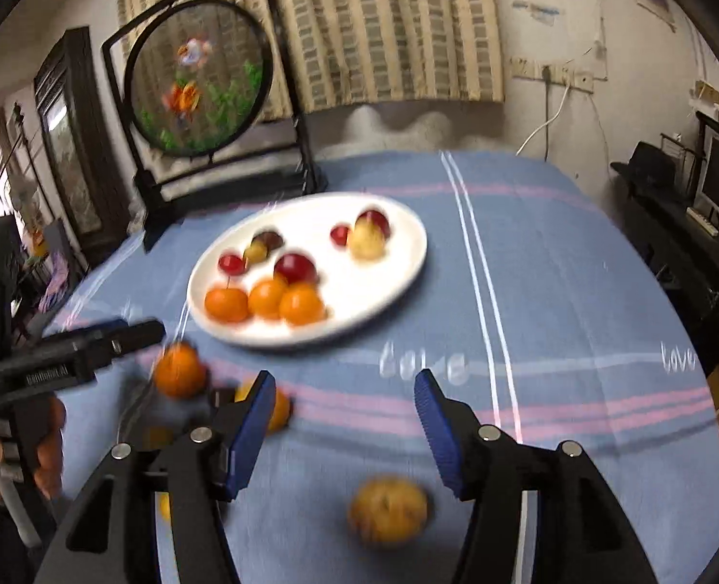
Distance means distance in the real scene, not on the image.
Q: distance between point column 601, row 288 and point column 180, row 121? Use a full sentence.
The straight-line distance between point column 601, row 288 and point column 180, row 121 is 63.1 cm.
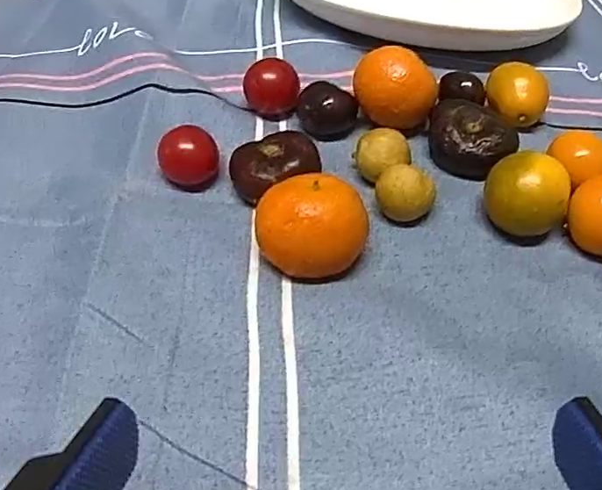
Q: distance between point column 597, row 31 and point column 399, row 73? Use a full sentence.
The straight-line distance between point column 597, row 31 and point column 399, row 73 is 25.4 cm.
